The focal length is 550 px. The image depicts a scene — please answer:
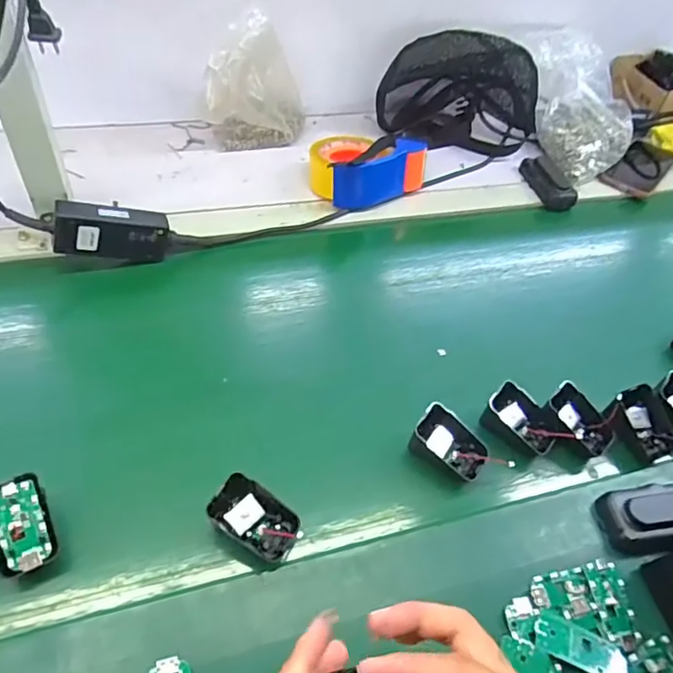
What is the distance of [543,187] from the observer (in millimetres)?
807

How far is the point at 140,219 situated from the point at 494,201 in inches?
19.99

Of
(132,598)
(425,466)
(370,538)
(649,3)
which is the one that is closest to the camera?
(132,598)

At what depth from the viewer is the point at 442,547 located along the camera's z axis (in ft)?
1.508

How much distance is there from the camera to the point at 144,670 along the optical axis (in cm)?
36.2

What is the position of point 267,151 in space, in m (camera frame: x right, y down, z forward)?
(-0.104, -0.276, 0.821)

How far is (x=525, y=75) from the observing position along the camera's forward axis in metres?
0.842

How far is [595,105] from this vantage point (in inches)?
33.97

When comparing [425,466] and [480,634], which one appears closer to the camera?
[480,634]

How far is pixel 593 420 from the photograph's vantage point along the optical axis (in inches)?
20.99

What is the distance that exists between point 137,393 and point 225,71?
0.445 metres

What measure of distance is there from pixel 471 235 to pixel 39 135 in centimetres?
58.8

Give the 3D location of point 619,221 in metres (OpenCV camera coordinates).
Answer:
(0.437, -0.177, 0.849)

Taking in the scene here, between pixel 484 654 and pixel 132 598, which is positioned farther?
pixel 132 598

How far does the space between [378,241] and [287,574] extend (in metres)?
0.559

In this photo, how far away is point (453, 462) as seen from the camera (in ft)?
1.599

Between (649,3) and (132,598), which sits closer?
(132,598)

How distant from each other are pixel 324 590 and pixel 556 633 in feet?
0.579

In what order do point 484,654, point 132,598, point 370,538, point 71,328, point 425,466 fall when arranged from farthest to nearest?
point 71,328 > point 425,466 > point 370,538 > point 132,598 > point 484,654

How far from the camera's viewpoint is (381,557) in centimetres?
43.3

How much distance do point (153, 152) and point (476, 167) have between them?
485 millimetres

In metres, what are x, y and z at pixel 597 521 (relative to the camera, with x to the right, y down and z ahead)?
(0.228, 0.161, 0.479)

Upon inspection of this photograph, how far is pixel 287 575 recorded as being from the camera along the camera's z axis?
1.364 ft
